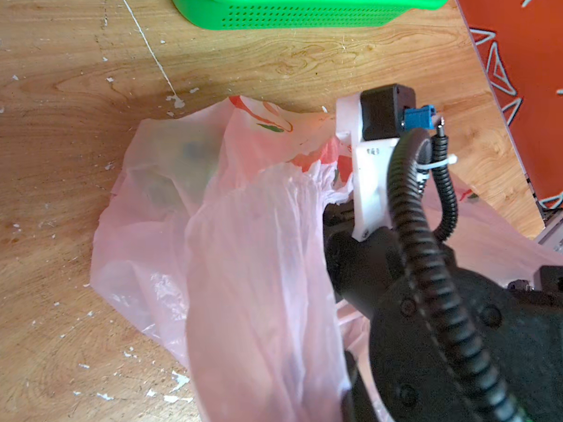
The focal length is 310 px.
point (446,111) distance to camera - 478 millimeters
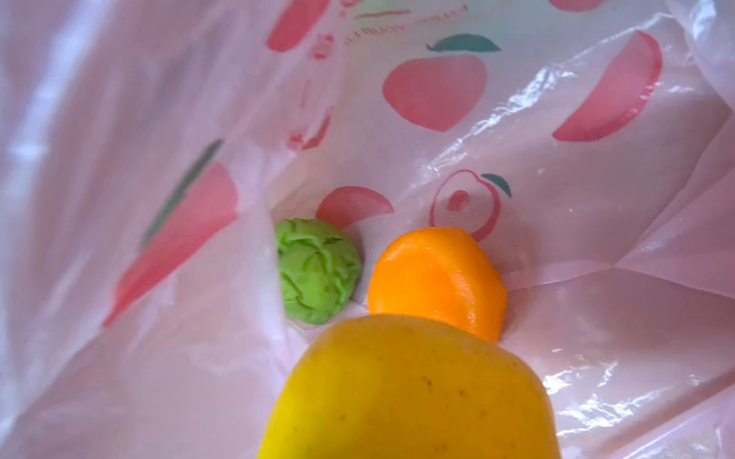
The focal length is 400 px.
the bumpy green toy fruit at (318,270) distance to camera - 256 millimeters
